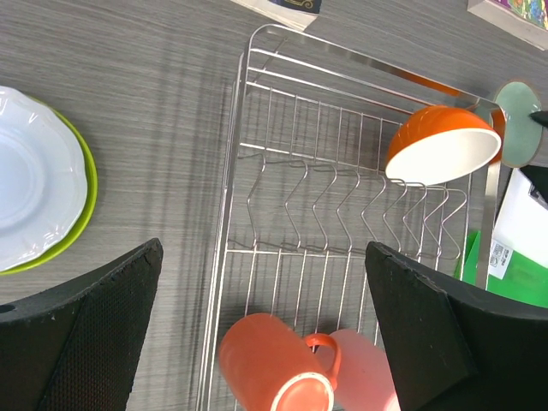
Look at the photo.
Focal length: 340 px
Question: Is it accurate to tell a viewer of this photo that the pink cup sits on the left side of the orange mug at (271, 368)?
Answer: no

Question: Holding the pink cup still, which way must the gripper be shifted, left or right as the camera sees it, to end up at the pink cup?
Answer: right

